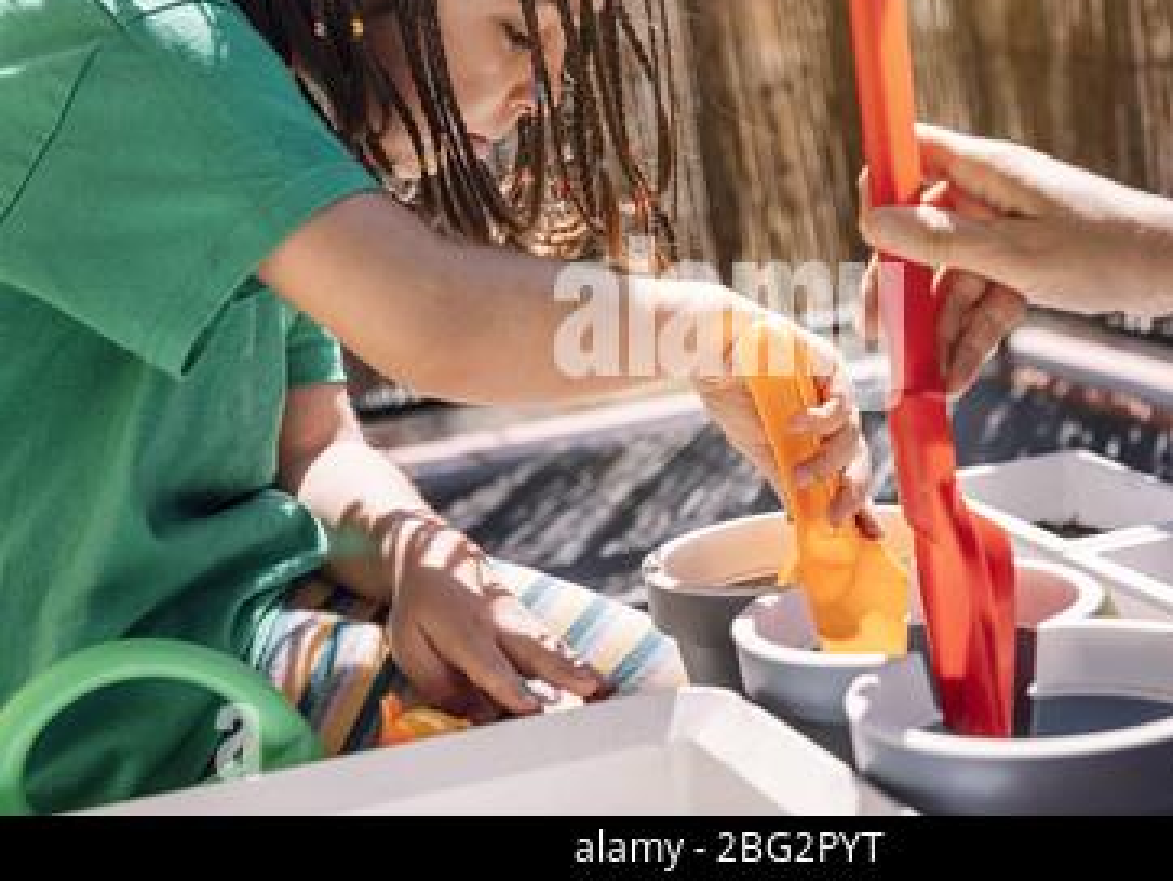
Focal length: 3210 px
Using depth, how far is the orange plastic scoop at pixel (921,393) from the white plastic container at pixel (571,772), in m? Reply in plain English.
Measured in 3D, the distance from the orange plastic scoop at pixel (921,393) to the white plastic container at pixel (571,772) is 0.242 m.
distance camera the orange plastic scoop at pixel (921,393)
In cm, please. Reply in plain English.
The orange plastic scoop at pixel (921,393) has a depth from the camera of 141.5 cm.
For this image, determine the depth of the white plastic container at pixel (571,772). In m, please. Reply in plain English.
Relative to the camera, the white plastic container at pixel (571,772) sits at a depth of 1.300 m.
